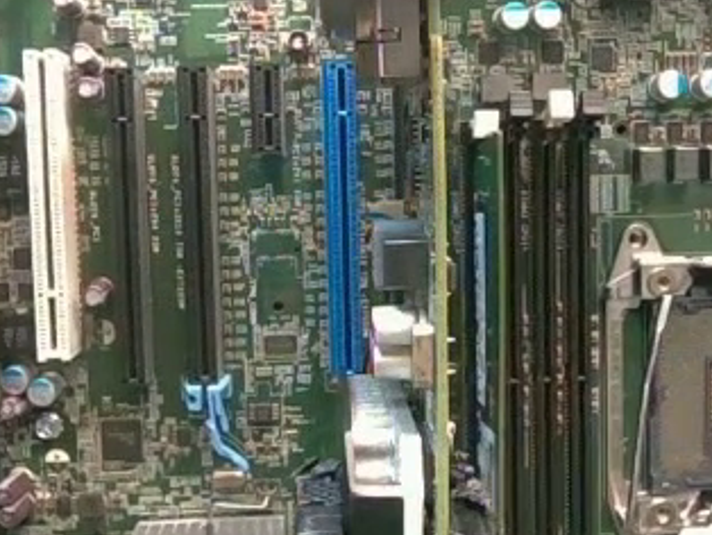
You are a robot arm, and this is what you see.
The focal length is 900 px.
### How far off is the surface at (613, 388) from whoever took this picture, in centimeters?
27

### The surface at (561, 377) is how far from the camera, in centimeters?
27

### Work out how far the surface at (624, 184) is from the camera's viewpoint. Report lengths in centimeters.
26

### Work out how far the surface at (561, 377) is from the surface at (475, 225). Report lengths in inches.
2

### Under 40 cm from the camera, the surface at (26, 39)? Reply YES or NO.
YES

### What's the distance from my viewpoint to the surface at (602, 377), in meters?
0.27

